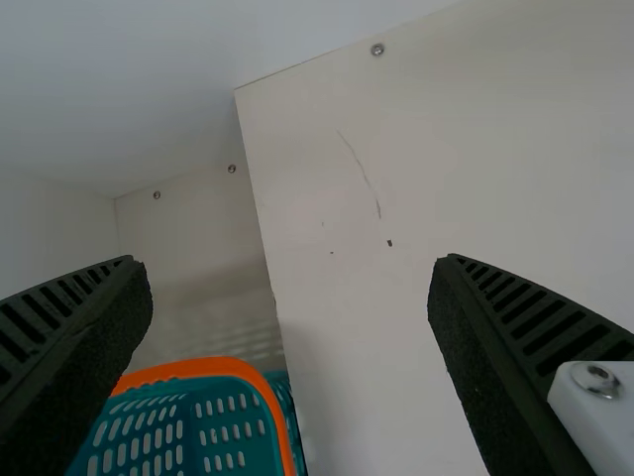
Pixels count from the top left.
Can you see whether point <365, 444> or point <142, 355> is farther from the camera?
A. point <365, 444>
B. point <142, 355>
B
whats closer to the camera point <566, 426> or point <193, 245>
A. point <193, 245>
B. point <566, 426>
B
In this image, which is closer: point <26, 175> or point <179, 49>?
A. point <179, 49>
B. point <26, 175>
A
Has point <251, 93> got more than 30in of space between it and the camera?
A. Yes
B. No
B
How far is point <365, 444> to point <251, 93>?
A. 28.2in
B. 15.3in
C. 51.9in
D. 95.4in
B
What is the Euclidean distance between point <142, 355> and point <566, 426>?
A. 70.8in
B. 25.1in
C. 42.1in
B
